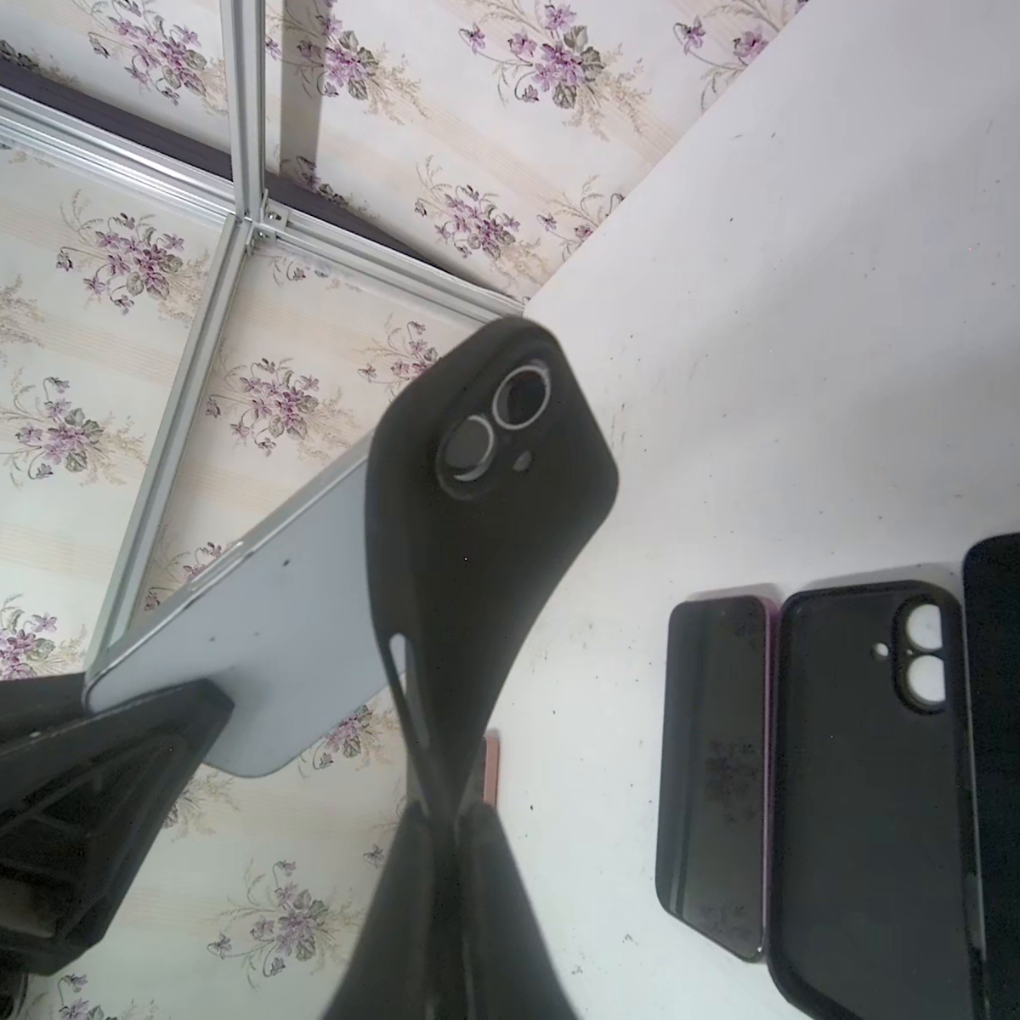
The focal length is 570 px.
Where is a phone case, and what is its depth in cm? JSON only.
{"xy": [871, 954], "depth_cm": 19.9}
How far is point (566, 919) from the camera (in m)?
0.368
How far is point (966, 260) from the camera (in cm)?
23.5
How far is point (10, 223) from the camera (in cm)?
67.3
